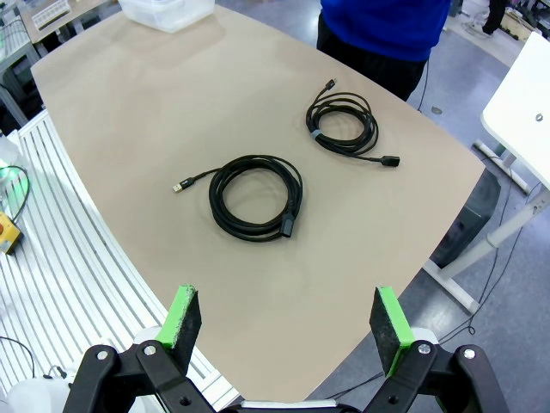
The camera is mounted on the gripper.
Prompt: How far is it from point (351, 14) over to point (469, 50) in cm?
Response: 250.0 cm

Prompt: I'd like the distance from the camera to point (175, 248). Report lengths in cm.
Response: 44.8 cm

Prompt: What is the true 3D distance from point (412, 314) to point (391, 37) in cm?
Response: 108.4 cm

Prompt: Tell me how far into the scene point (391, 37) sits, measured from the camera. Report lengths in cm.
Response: 68.3 cm

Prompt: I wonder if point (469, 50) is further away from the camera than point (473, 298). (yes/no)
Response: yes

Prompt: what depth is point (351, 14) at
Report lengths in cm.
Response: 68.2 cm

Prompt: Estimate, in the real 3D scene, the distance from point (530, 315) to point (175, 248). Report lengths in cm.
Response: 168.1 cm

